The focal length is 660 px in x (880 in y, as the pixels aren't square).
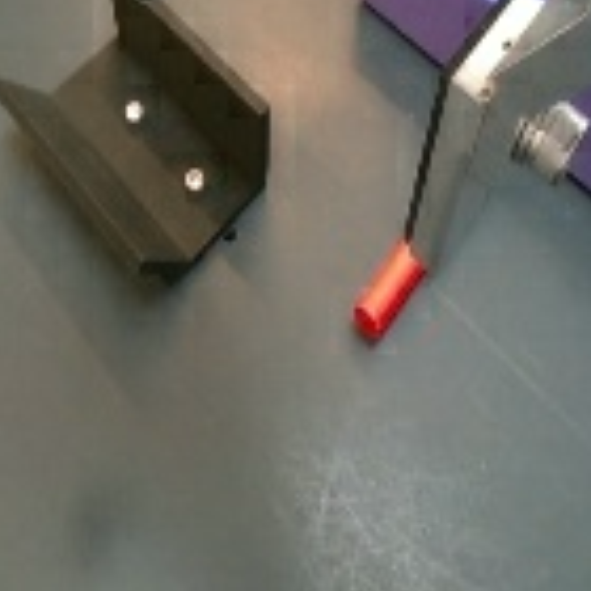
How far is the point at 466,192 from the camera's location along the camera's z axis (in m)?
0.115

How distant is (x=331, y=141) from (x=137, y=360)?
142 mm

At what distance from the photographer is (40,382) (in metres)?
0.308

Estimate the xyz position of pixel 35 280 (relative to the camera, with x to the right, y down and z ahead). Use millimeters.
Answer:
(-132, -5, 327)

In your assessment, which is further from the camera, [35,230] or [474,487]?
[35,230]

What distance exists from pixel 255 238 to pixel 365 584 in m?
0.136

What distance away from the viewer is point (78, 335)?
0.318m

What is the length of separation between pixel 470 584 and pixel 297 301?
121mm

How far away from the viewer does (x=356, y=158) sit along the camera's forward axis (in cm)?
36.5

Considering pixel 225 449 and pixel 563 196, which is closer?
pixel 225 449

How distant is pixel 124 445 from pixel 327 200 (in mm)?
141

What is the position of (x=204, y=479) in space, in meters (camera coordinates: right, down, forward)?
(-0.041, 0.061, 0.296)

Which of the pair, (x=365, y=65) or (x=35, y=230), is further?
(x=365, y=65)

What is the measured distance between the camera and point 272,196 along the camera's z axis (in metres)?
0.354

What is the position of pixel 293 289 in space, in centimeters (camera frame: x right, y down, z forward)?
(-0.1, -0.3, 33.4)

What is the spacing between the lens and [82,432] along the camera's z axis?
0.985ft

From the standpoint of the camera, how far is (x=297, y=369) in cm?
31.8

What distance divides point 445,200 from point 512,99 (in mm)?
20

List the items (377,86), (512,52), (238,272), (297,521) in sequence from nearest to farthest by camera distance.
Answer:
(512,52)
(297,521)
(238,272)
(377,86)

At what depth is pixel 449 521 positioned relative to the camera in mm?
296

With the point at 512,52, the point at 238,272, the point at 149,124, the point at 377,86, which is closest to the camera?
the point at 512,52

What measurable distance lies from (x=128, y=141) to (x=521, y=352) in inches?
8.60

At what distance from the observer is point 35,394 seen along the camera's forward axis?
306mm
